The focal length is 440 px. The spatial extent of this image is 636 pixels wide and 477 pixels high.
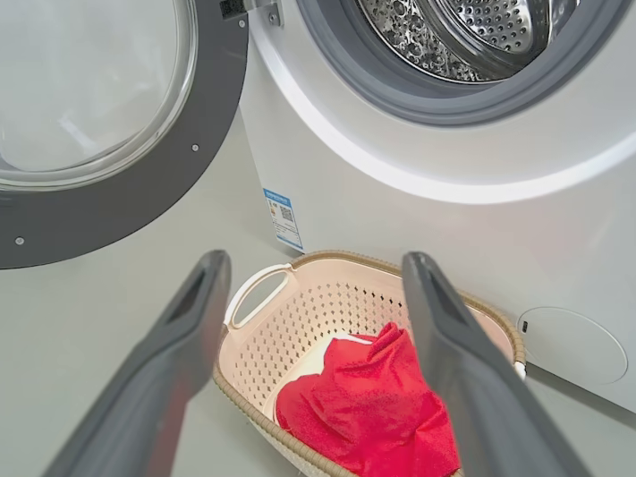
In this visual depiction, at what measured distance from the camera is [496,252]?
455 millimetres

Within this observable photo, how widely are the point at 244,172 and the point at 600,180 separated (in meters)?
0.771

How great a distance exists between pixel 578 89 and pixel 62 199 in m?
0.440

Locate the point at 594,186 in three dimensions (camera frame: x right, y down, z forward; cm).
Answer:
(21.7, -4.1, 35.5)

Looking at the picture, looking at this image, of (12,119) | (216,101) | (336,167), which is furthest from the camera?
(336,167)

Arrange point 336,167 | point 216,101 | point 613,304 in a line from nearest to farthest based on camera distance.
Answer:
point 613,304
point 216,101
point 336,167

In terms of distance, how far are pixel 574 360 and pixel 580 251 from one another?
0.473 ft

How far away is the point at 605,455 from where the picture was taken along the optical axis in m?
0.431

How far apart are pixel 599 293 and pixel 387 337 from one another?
0.198 m

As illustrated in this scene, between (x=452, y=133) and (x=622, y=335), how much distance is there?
24.8 centimetres

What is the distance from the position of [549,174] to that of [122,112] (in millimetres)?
379

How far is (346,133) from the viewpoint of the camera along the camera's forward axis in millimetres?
521

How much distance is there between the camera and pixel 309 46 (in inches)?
19.12

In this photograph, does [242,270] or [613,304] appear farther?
[242,270]

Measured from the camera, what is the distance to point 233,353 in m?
0.442

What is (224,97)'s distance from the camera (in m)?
0.471

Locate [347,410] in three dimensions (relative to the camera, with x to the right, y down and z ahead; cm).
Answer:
(2.5, 15.3, 38.9)

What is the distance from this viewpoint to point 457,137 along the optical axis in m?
0.431

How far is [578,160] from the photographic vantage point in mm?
362

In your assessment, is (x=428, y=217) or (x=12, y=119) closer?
(x=12, y=119)

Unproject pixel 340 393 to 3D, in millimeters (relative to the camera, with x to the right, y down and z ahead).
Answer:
(19, 138, 389)

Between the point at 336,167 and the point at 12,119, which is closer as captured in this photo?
the point at 12,119

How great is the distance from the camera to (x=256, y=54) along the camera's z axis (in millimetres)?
520
